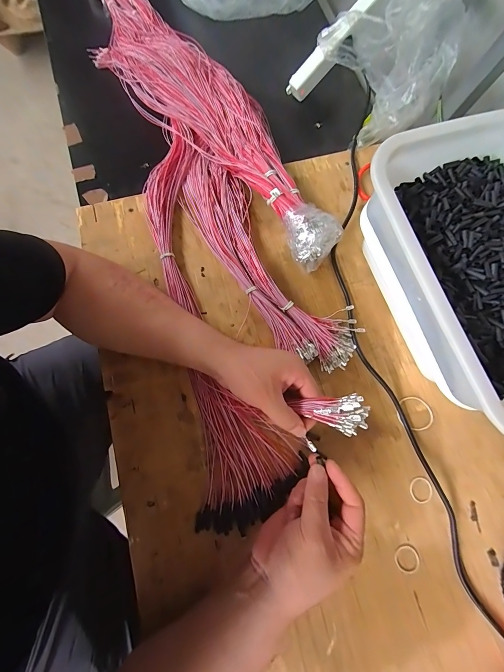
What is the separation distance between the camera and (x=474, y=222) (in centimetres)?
34.9

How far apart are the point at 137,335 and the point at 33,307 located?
0.411 feet

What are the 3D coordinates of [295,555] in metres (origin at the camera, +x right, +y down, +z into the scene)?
(0.039, 0.204, 0.307)

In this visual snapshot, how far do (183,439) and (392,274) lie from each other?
1.269 ft

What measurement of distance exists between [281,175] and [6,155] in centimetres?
142.1

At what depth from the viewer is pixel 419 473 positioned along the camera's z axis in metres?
0.422

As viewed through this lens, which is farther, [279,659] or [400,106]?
[400,106]

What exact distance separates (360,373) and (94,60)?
2.459 feet

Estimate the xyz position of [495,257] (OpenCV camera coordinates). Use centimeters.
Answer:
(27.8, -9.4, 35.5)

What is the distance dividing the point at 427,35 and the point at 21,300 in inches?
25.12

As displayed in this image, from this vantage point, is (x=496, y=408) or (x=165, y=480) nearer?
(x=496, y=408)

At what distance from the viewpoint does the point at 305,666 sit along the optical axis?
37.8cm

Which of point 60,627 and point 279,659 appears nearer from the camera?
point 279,659

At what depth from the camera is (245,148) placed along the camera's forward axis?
447 millimetres

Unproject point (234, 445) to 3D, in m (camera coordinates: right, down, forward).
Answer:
(-0.025, 0.137, 0.400)

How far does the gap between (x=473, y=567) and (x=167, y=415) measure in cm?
41.4

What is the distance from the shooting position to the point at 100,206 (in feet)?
1.404

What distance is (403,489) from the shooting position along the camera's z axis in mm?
415

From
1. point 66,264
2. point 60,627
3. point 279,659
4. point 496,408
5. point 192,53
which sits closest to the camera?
point 496,408

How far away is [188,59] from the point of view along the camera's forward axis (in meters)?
0.499

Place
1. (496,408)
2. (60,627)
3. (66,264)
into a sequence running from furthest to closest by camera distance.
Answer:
1. (60,627)
2. (66,264)
3. (496,408)

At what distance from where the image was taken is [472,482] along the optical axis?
0.427 metres

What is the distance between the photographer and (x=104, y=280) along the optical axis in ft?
1.123
